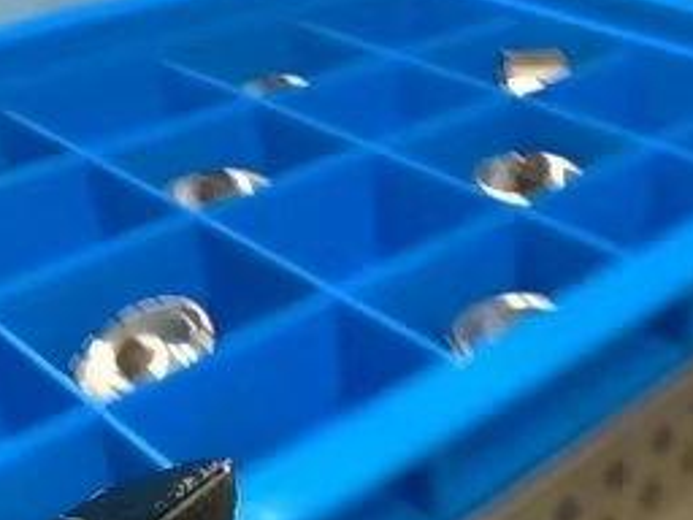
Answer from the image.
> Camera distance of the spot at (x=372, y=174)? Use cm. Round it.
31cm.
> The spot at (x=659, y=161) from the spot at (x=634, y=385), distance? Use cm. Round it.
11cm.
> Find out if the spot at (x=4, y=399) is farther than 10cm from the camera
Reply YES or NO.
YES.
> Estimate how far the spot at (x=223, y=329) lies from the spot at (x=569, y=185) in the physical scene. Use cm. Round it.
10cm.
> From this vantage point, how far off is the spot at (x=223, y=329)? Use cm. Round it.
27cm.
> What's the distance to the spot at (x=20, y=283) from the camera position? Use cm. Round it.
25cm.
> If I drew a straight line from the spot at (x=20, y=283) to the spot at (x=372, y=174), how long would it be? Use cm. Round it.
10cm.
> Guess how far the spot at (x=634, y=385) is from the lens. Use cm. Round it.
21cm.
